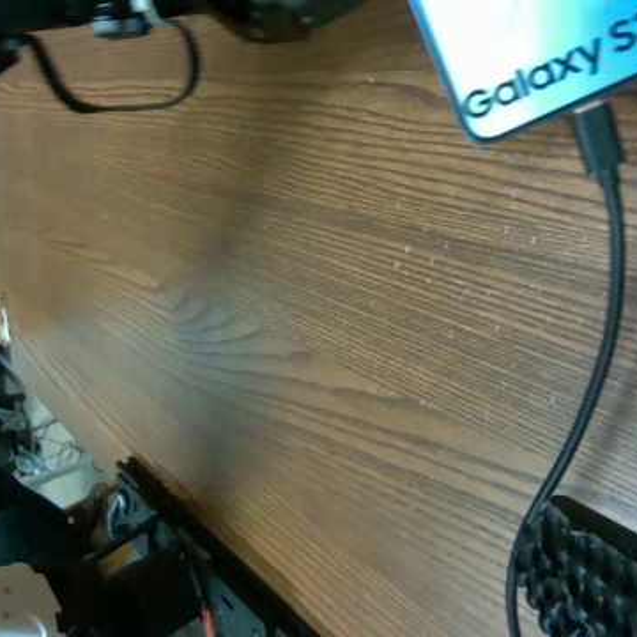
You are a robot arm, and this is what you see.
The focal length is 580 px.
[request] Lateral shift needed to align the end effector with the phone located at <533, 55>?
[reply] Something like 0.091 m to the right.
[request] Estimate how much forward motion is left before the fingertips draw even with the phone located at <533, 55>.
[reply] About 0.138 m, forward only.
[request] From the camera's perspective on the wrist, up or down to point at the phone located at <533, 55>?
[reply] The answer is up.
